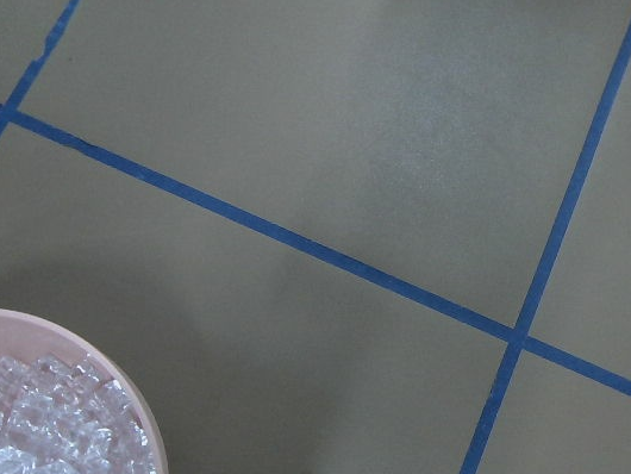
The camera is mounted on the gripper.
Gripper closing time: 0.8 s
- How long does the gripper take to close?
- 0.8 seconds
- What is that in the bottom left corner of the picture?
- A pale pink round container
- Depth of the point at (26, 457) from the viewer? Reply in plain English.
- The range from the camera to the point at (26, 457) is 32.1 cm.
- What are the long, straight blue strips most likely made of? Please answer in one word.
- Tape
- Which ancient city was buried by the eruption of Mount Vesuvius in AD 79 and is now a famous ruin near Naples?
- Pompeii was buried by the eruption of Mount Vesuvius in AD 79.
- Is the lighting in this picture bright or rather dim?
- Rather dim
